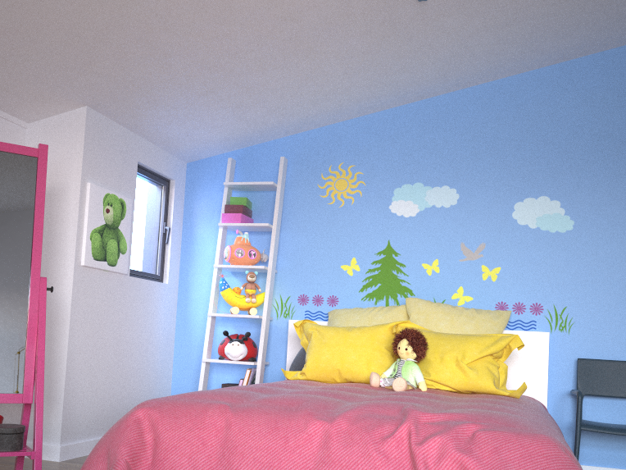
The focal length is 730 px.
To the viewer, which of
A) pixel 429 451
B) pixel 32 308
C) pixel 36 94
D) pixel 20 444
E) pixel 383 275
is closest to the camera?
pixel 429 451

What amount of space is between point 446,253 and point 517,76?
3.74 ft

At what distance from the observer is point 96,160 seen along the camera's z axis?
3919 millimetres

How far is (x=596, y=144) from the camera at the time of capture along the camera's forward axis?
4.28 m

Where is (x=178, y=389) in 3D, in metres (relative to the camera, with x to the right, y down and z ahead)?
(-0.90, 1.02, 4.75)

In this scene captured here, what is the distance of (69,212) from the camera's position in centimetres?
377

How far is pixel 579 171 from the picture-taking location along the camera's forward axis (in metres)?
4.29

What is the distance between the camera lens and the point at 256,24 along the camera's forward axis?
11.0 ft

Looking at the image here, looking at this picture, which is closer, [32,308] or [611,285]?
[32,308]

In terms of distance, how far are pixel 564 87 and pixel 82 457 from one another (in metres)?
3.44

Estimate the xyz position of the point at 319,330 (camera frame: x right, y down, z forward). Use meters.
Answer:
(0.03, 0.52, 3.95)

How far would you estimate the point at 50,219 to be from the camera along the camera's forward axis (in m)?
3.79

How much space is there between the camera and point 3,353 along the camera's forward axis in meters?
2.98

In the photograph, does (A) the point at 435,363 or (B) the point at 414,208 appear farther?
(B) the point at 414,208

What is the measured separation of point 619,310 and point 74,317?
9.78ft

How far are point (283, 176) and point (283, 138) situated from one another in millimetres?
294

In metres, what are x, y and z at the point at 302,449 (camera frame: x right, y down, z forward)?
(-0.03, 0.69, 2.31)

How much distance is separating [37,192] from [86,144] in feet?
2.34

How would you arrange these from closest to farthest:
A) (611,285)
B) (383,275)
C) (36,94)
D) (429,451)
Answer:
(429,451)
(36,94)
(611,285)
(383,275)

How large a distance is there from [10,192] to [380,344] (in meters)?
1.95

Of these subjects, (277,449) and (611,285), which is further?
(611,285)

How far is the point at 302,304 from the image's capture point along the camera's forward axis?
15.1 feet

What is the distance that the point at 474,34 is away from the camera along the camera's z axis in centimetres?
385
